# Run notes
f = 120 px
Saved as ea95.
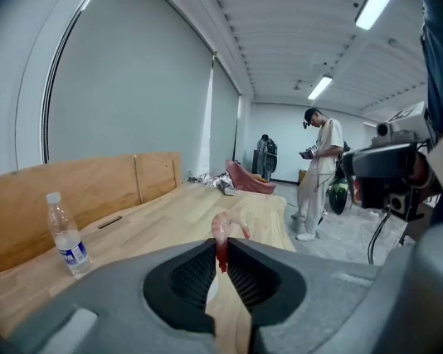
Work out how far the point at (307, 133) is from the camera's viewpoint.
roughly 359.6 cm

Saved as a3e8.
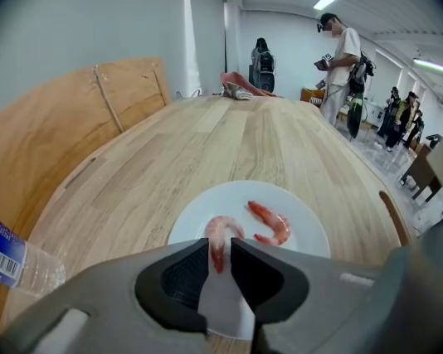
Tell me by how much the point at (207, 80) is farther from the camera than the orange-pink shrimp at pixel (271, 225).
roughly 158.3 cm

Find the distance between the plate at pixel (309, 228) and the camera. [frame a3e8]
roughly 10.7 cm

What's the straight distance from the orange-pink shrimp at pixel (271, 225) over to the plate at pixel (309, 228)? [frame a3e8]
roughly 4.1 cm

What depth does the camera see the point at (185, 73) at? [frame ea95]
roughly 115.1 cm

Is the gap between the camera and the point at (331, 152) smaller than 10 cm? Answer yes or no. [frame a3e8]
no

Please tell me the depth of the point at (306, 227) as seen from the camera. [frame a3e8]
roughly 10.9 cm

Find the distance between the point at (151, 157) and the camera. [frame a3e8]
roughly 23.7 cm

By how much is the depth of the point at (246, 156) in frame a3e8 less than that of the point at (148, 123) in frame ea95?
67.7 cm

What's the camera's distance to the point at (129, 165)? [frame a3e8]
roughly 22.4 cm

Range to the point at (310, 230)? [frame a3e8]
roughly 10.6 cm

